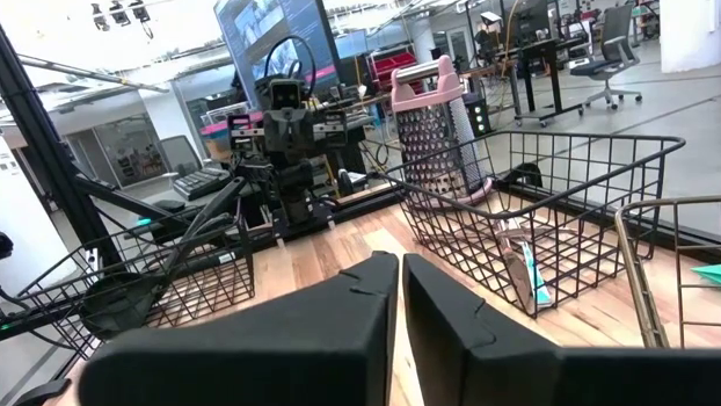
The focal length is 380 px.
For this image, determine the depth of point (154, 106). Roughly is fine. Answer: 4.6 m
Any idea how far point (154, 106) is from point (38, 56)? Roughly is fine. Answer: 1.2 m
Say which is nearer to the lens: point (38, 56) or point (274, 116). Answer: point (274, 116)
